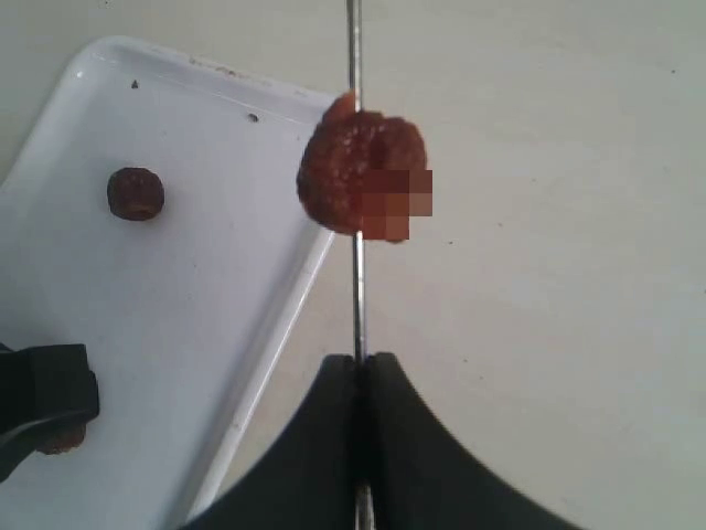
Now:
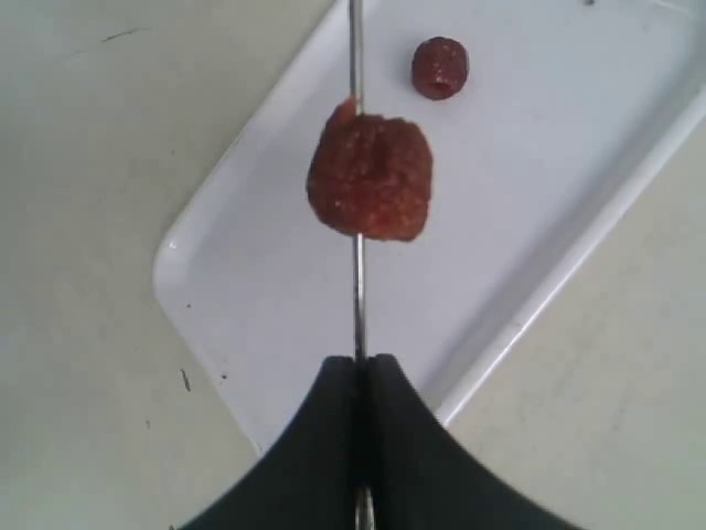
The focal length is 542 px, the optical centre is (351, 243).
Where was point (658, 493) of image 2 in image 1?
out of view
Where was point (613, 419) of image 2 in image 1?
hidden
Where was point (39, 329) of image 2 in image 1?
out of view
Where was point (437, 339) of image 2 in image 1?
[179, 452]
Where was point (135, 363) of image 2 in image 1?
out of view
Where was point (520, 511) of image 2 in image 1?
on the gripper
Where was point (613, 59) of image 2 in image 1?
[278, 168]
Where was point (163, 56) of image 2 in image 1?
out of view
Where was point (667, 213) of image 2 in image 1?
[336, 296]
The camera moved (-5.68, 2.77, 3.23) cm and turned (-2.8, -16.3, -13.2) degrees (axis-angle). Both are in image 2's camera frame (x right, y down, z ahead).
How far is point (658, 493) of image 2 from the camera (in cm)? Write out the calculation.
Same point in image 1: out of view, so can't triangulate
Estimated depth ≈ 17.1 cm
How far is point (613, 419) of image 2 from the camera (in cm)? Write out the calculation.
Same point in image 1: hidden, so can't triangulate
Estimated depth ≈ 18.3 cm
